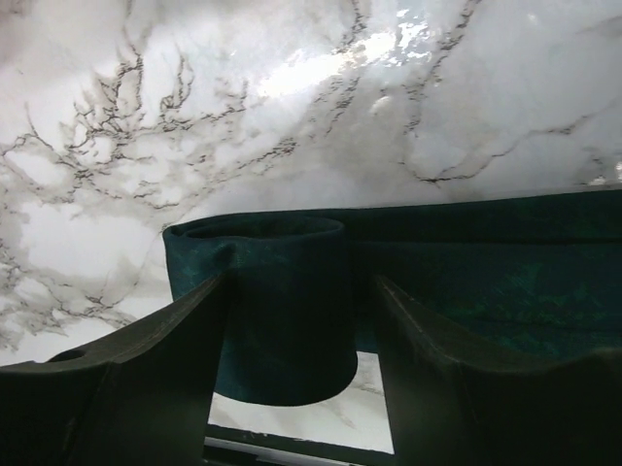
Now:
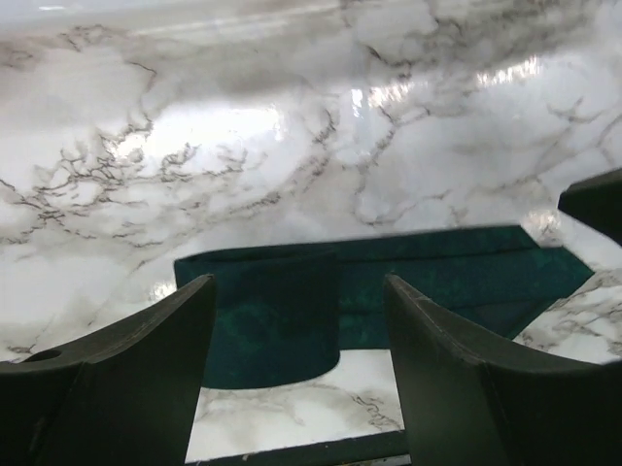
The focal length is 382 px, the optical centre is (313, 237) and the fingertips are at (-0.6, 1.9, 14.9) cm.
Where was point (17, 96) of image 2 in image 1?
[27, 46]
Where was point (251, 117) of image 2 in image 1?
[246, 29]
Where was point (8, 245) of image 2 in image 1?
[61, 203]
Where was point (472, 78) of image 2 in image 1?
out of view
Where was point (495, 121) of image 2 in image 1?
out of view
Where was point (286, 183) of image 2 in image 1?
[301, 122]
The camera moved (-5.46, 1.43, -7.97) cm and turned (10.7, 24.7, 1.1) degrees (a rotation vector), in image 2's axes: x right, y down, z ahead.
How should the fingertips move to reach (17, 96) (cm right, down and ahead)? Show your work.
Same point in image 1: (27, 46)
Lens distortion: small
Without the rotation = (27, 46) rotated by (-10.7, -24.7, -1.1) degrees = (-330, 52)
Disparity in x = -330 − 17 = -347 px
Pixels from centre = -330 − 313 = -643 px
Depth = (focal length × move right − pixels from centre × move ahead) ÷ disparity = (382 × (-5.46) − (-643) × (-7.97)) ÷ (-347) = (-2085.72 − 5124.71) ÷ (-347) = -7210.43 ÷ (-347) = 20.8 cm
Right of the camera ≈ -16.4 cm
Down from the camera ≈ -7.8 cm
Offset = (right, down, depth) − fingertips = (-16.4, -7.8, 20.8) − (-0.6, 1.9, 14.9) = (-15.8, -9.7, 5.9) cm
Between the fingers? no
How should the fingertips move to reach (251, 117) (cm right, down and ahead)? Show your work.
Same point in image 1: (246, 29)
Lens distortion: small
Without the rotation = (246, 29) rotated by (-10.7, -24.7, -1.1) degrees = (60, 89)
Disparity in x = 60 − 251 = -191 px
Pixels from centre = 60 − 313 = -253 px
Depth = (focal length × move right − pixels from centre × move ahead) ÷ disparity = (382 × (-5.46) − (-253) × (-7.97)) ÷ (-191) = (-2085.72 − 2016.41) ÷ (-191) = -4102.13 ÷ (-191) = 21.5 cm
Right of the camera = (x − centre x) × depth ÷ focal length = (251 − 313) × 21.5 ÷ 382 = -3.5 cm
Down from the camera = (y − centre y) × depth ÷ focal length = (117 − 237) × 21.5 ÷ 382 = -6.8 cm
Offset = (right, down, depth) − fingertips = (-3.5, -6.8, 21.5) − (-0.6, 1.9, 14.9) = (-2.9, -8.7, 6.6) cm
Between the fingers? no
